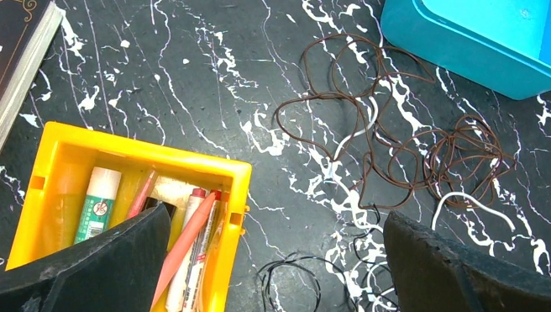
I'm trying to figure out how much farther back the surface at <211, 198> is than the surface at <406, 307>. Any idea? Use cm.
Looks like 14.8 cm.

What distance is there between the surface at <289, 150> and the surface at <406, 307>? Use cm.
The distance is about 20.5 cm.

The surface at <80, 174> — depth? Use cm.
Somewhere near 24.5 cm.

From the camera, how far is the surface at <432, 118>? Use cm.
Looks like 35.0 cm.

